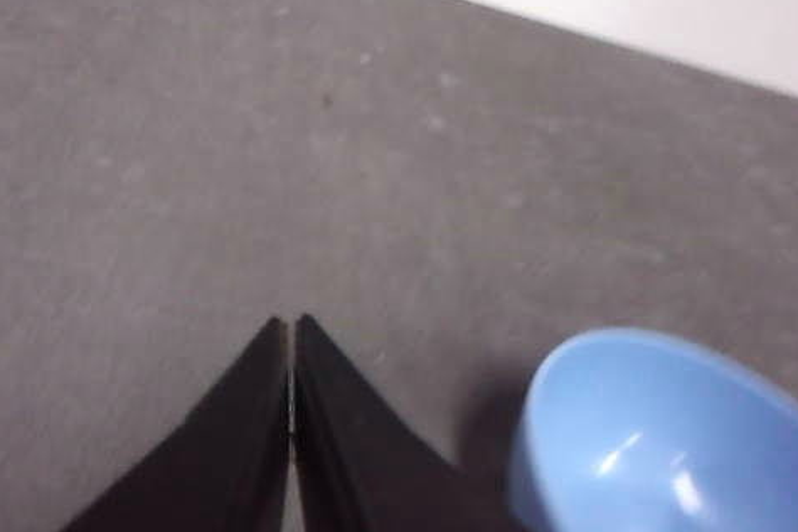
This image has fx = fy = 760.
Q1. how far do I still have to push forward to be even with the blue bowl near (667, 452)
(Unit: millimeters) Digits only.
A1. 130

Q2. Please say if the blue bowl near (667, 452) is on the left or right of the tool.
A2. right

